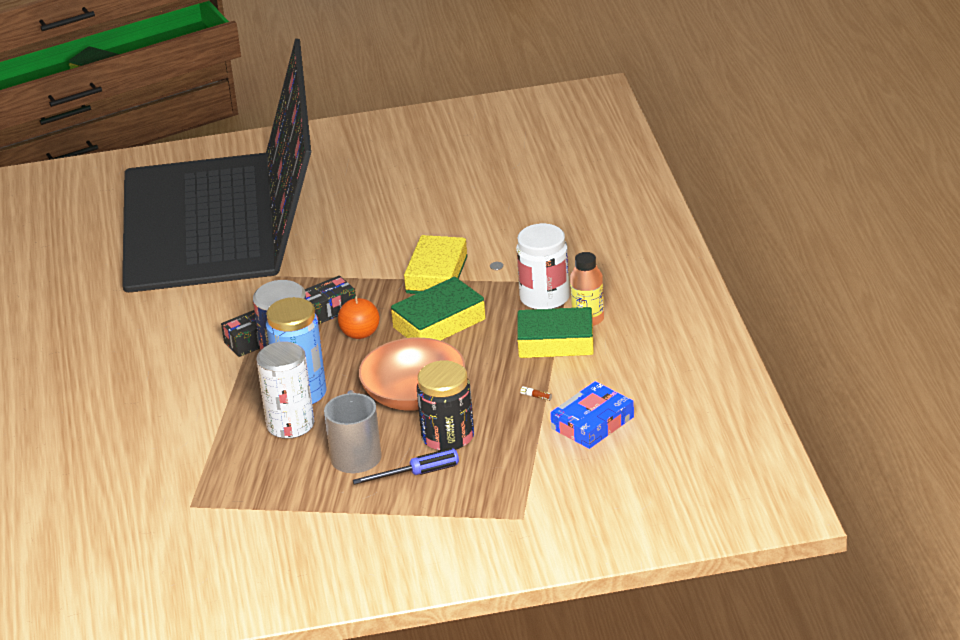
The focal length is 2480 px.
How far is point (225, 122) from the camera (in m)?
5.292
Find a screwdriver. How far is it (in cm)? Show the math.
Position in the image: (420, 465)
Edge pixels: (353, 482), (457, 455)
Apparent size = sqrt((457 - 353)^2 + (482 - 455)^2) = 107 px
Physical size: about 14.4 cm
Depth = focal length * physical size / apparent size = 2480 * 14.4 / 107 = 333.8 cm
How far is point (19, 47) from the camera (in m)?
4.977
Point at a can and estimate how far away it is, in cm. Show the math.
Position in the image: (285, 389)
Edge pixels: (278, 342), (292, 437)
Apparent size = sqrt((292 - 278)^2 + (437 - 342)^2) = 96 px
Physical size: about 13.2 cm
Depth = focal length * physical size / apparent size = 2480 * 13.2 / 96 = 341.0 cm
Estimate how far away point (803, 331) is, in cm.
453.3
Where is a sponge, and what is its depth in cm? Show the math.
Position in the image: (439, 311)
Edge pixels: (398, 331), (478, 294)
Apparent size = sqrt((478 - 398)^2 + (331 - 294)^2) = 88 px
Physical size: about 12.7 cm
Depth = focal length * physical size / apparent size = 2480 * 12.7 / 88 = 357.9 cm
